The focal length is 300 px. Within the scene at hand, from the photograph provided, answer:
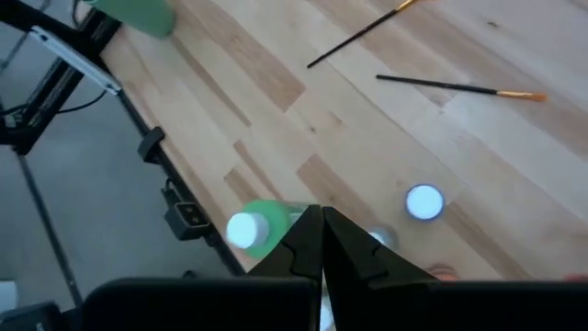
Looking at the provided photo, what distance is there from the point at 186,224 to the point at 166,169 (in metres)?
0.137

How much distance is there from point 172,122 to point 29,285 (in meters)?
2.263

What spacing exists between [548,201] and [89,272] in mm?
2125

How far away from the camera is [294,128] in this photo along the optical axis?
0.407 m

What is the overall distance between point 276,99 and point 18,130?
0.578 metres

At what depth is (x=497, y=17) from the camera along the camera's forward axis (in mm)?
327

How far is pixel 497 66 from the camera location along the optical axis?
32.1 cm

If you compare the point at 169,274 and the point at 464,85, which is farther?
the point at 169,274

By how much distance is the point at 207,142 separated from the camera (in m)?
0.462

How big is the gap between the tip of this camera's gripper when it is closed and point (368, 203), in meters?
0.259

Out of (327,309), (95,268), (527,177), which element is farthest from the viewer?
(95,268)

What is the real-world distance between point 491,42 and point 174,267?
1560 millimetres

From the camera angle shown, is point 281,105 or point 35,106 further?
point 35,106

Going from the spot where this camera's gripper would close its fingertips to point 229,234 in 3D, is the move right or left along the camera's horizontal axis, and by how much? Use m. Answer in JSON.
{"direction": "left", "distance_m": 0.061}

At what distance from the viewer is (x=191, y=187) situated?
0.462 metres

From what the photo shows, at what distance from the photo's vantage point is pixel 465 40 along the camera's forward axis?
33.7cm

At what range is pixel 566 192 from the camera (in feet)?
0.932

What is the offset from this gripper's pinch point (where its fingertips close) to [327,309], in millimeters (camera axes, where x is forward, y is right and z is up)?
(154, 18, -107)

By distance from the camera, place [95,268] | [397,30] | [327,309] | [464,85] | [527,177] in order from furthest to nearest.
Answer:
[95,268]
[397,30]
[464,85]
[527,177]
[327,309]

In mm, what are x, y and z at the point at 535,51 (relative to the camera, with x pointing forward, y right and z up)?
(309, 251, 121)

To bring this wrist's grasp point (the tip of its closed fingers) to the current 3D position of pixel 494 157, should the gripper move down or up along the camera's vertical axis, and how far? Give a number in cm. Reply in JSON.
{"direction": "up", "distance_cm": 2.9}

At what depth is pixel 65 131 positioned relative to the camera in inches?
78.76

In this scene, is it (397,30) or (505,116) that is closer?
(505,116)

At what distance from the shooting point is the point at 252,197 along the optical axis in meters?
0.418

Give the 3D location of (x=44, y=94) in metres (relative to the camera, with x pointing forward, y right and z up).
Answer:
(0.627, -0.530, 0.155)

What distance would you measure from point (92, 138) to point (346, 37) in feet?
6.578

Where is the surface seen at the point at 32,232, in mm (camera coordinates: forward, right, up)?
(2003, -1774, -437)
